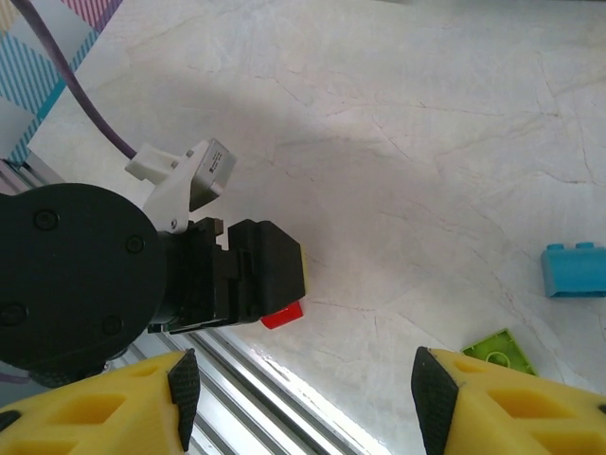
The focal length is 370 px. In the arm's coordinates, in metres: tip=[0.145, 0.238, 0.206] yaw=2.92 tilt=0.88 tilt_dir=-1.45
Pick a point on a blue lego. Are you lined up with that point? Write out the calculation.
Blue lego: at (573, 272)
Going straight down, the gripper lands at: (410, 366)
Offset right in the picture ~ 0.104 m
Offset up in the picture ~ 0.050 m
Picture right, in the arm's axes = (cos(yaw), sin(yaw)) = (cos(2.92), sin(2.92)) = (-0.976, 0.220)
Picture up, in the arm's axes = (-sin(yaw), cos(yaw)) = (-0.220, -0.976)
Move = offset right * picture right + offset up * picture up = 0.104 * (-0.976, 0.220) + 0.050 * (-0.220, -0.976) = (-0.113, -0.026) m
Target = tip + move = (0.145, 0.238) + (-0.113, -0.026) = (0.032, 0.212) m
Distance to move = sqrt((-0.113)**2 + (-0.026)**2) = 0.116 m
Lined up (within 0.02 m)? 0.116 >= 0.02, so no
